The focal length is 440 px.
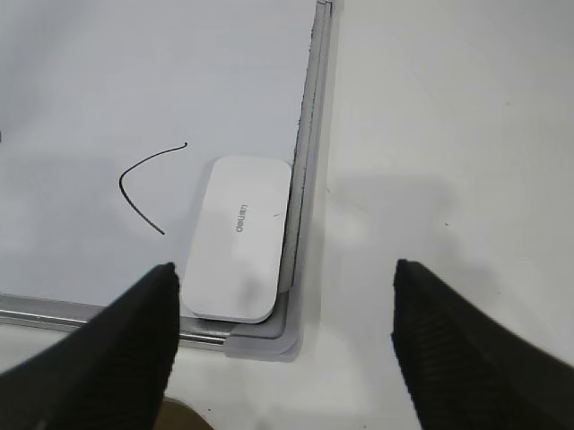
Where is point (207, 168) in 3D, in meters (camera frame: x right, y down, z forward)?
(-0.068, -0.025, 0.365)

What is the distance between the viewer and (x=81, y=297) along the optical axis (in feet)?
0.98

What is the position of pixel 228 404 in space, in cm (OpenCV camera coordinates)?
(-3.8, 12.8, 27.4)

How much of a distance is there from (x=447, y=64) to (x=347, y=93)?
11.8cm

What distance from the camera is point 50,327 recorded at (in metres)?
0.29

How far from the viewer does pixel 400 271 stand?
0.12 meters

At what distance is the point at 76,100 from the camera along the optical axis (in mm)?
408

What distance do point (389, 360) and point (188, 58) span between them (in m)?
0.34

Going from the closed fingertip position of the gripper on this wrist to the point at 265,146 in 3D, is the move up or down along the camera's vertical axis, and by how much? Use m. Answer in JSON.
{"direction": "up", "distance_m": 0.071}

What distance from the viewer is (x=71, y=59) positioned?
44.1cm

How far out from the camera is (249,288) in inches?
10.87

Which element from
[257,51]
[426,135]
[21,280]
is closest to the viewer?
[21,280]

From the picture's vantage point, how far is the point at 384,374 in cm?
28.5

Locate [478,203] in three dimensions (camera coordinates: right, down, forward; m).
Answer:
(0.155, 0.004, 0.362)

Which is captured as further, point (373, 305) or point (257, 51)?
point (257, 51)

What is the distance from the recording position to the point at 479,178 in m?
0.38

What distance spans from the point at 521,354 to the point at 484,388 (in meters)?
0.01

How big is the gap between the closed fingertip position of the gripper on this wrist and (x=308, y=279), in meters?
0.20

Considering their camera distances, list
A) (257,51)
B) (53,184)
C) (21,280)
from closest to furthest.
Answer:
(21,280) < (53,184) < (257,51)

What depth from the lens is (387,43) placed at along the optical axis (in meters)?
0.48

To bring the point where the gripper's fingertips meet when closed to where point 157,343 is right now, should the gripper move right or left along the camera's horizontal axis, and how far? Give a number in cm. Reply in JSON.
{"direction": "left", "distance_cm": 2.9}

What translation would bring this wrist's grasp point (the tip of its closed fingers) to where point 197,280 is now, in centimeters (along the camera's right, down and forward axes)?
(-5.6, 2.6, 15.7)

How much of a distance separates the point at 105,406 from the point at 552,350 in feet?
1.01

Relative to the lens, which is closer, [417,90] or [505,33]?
[417,90]

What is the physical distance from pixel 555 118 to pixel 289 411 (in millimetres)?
357

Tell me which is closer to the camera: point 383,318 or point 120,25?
point 383,318

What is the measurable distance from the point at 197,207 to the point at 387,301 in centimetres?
15.8
